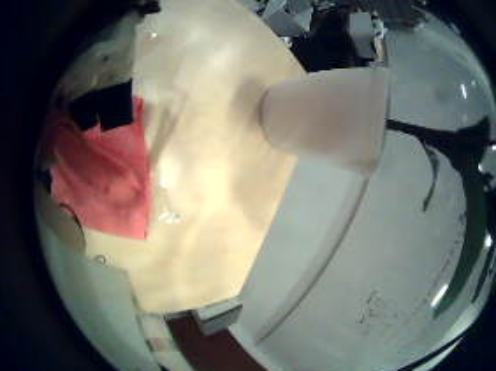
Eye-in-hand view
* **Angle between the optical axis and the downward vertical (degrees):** 40
